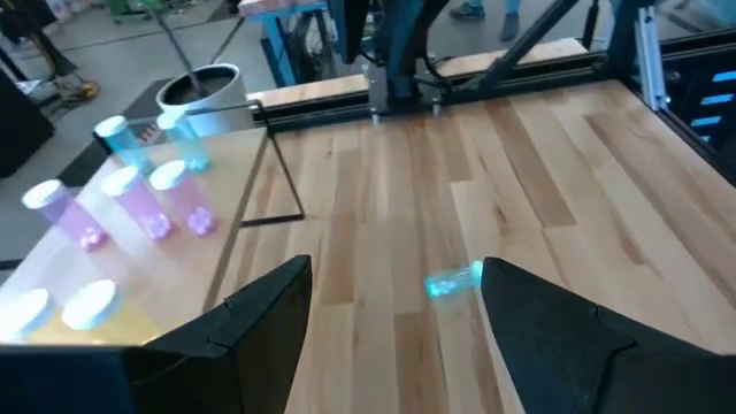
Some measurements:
* **more distant: pixel x=712, y=337 or pixel x=40, y=294:** pixel x=712, y=337
* **Euclidean pixel x=712, y=337–pixel x=418, y=75 (m):** 0.516
* **pixel x=418, y=75 range from camera (m):** 0.640
